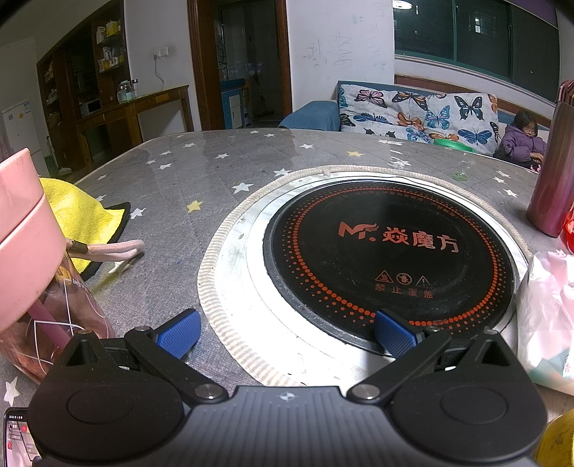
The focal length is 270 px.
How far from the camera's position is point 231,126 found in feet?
10.147

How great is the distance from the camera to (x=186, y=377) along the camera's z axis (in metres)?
0.062

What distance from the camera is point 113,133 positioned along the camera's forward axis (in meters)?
2.482

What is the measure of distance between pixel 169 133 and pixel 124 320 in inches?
107.80

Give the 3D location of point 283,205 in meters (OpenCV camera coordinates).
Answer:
(-0.003, -0.046, 0.280)

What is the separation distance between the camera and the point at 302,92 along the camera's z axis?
186.3cm

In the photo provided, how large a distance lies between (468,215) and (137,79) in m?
2.762

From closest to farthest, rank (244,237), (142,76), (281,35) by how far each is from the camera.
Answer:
(244,237) → (281,35) → (142,76)

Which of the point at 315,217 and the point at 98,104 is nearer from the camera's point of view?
the point at 315,217

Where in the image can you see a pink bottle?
(32, 266)

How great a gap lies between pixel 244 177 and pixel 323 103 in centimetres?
160.3

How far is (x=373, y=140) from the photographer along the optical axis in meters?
0.461

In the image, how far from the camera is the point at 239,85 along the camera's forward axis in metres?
2.949

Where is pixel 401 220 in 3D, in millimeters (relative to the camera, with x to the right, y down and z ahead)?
(115, -29, 250)

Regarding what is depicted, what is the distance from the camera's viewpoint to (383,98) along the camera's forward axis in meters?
1.480

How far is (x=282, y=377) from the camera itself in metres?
0.137

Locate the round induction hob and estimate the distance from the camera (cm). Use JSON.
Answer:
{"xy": [391, 259], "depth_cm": 20.8}

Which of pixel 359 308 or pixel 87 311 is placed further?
pixel 359 308

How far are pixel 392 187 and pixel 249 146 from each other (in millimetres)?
268
